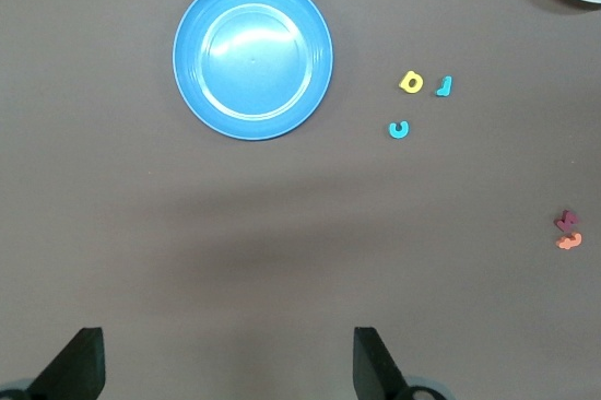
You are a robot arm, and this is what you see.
<question>How far is the blue plate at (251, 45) laterally from where the fingertips are? Reply in plain English.</question>
<answer>Looks like 0.3 cm to the right.</answer>
<question>How far in the gripper's pointing direction does the blue plate lie beyond the fingertips? Reply in plain English.</question>
<answer>Roughly 39.1 cm.</answer>
<question>Does the robot need to move its hand up or down, as its camera sees things, to point at the blue plate? Reply in plain English.</question>
<answer>Needs to go up.</answer>
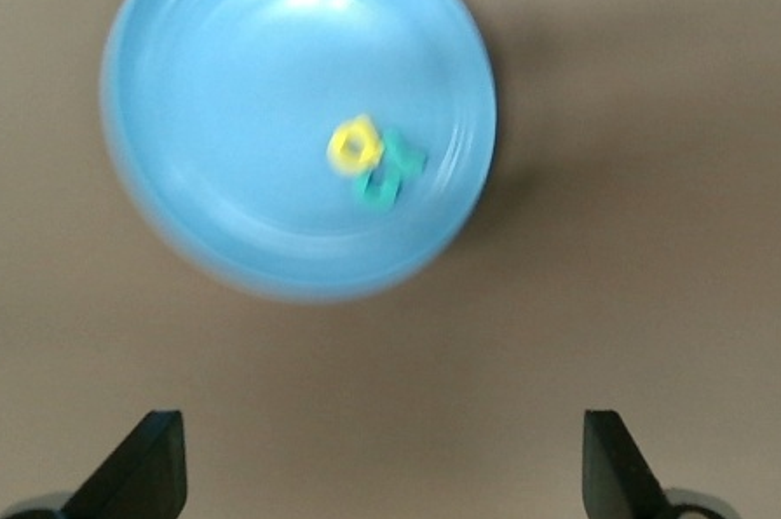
<question>How far is the blue plate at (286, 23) laterally from where the fingertips are? Reply in plain English.</question>
<answer>Looks like 6.2 cm to the left.</answer>
<question>How far in the gripper's pointing direction does the blue plate lie beyond the fingertips? Reply in plain English.</question>
<answer>Roughly 18.7 cm.</answer>
<question>Does the robot need to move its hand up or down, as its camera sees things, to point at the blue plate? Reply in plain English.</question>
<answer>Needs to go up.</answer>
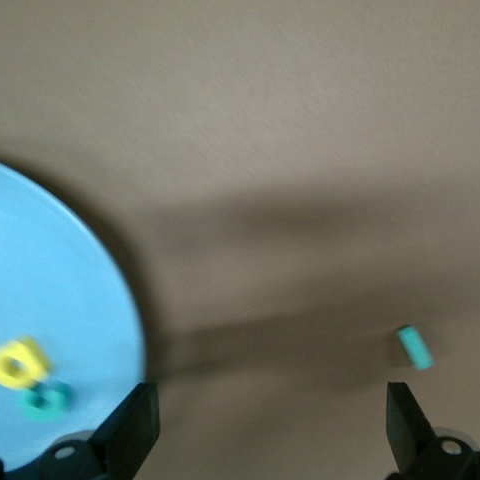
<question>How far is the blue plate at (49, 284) laterally from where the fingertips are? Reply in plain English.</question>
<answer>Looks like 12.3 cm to the left.</answer>
<question>How far in the gripper's pointing direction does the blue plate lie beyond the fingertips? Reply in plain English.</question>
<answer>Roughly 4.6 cm.</answer>
<question>Does the robot need to move its hand up or down, as its camera sees things, to point at the blue plate? Reply in plain English.</question>
<answer>Needs to go up.</answer>
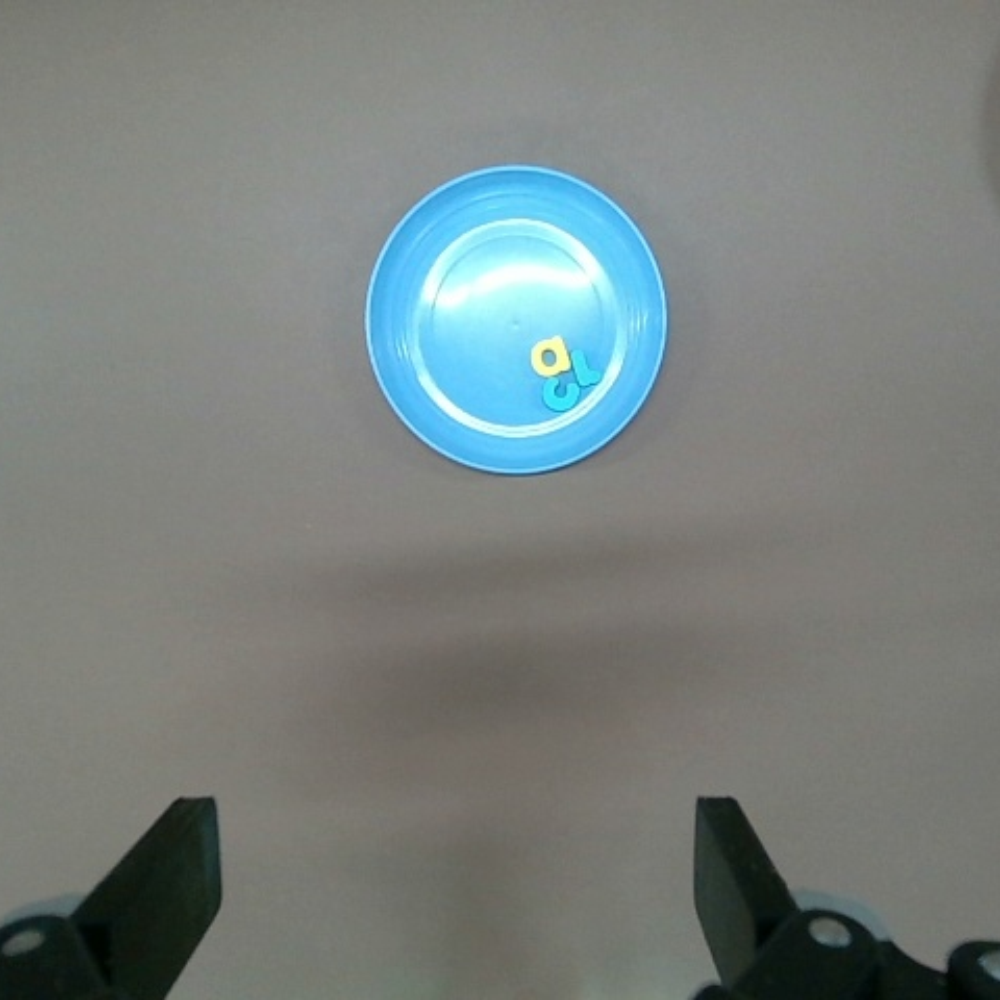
<question>How far is the blue plate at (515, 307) laterally from where the fingertips are? Reply in plain English.</question>
<answer>Looks like 1.3 cm to the right.</answer>
<question>How far in the gripper's pointing direction does the blue plate lie beyond the fingertips? Reply in plain English.</question>
<answer>Roughly 39.8 cm.</answer>
<question>Does the robot need to move its hand up or down, as its camera sees things, to point at the blue plate? Reply in plain English.</question>
<answer>Needs to go up.</answer>
